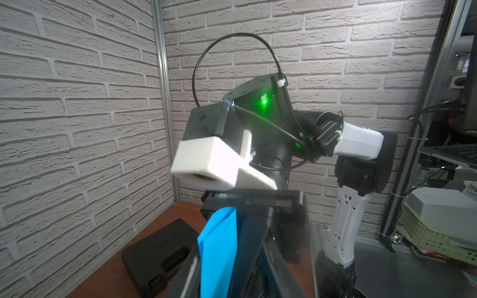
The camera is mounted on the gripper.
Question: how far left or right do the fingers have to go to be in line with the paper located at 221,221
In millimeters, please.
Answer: 9 millimeters left

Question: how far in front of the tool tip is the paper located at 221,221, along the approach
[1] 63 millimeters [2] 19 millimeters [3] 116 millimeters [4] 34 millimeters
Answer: [2]

